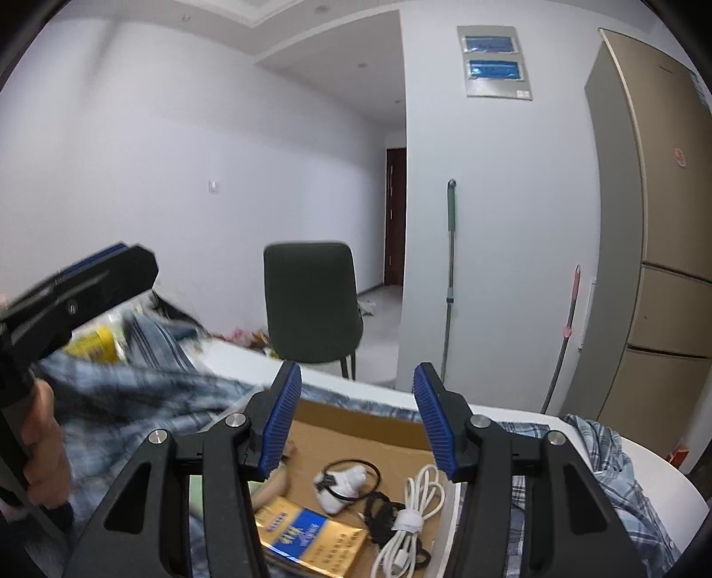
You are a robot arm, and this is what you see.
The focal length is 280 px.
Question: In this picture, how far from the camera is the spot at pixel column 212, row 226? Roughly is fine.
Answer: The camera is 6 ft from the spot at pixel column 212, row 226.

Question: Need the closer of the spot at pixel column 507, row 380 and the spot at pixel column 390, row 309 to the camera.
Answer: The spot at pixel column 507, row 380 sits closer.

Question: Checking: how far is the spot at pixel column 208, row 268 from my camera right now? Roughly is fine.
Answer: Roughly 6 ft from the viewpoint.

Question: Tell me which of the spot at pixel column 320, row 514 and the spot at pixel column 171, row 283 sits nearer to the lens.
Answer: That would be the spot at pixel column 320, row 514.

Question: How much distance separates the camera from the spot at pixel column 456, row 135? Roughly is fine.
Answer: It's 4 ft away.

